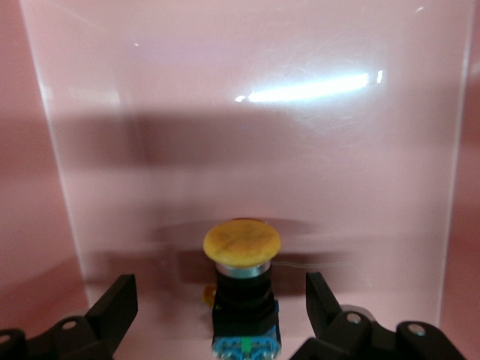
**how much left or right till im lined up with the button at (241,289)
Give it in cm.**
right by 1.1 centimeters

